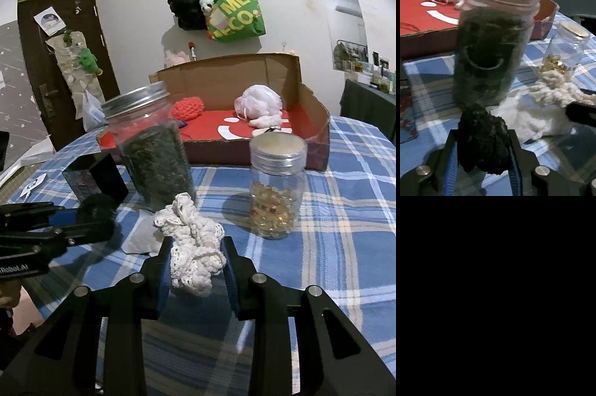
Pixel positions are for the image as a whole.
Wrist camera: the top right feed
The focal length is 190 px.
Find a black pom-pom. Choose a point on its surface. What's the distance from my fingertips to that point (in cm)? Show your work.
Where the fingertips would meet: pixel (481, 136), depth: about 13.1 cm
Black pom-pom: pixel (484, 141), depth: about 9.8 cm
Ahead = object depth - fingertip depth = 9.8 - 13.1 = -3.3 cm
Right of the fingertips: about 0.1 cm
Down from the fingertips: about -0.6 cm
Total distance = sqrt(ahead^2 + right^2 + down^2) = sqrt((-3.3)^2 + 0.1^2 + (-0.6)^2) = 3.4 cm
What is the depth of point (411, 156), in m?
0.135
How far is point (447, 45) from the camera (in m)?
0.226
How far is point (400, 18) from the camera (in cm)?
28.5
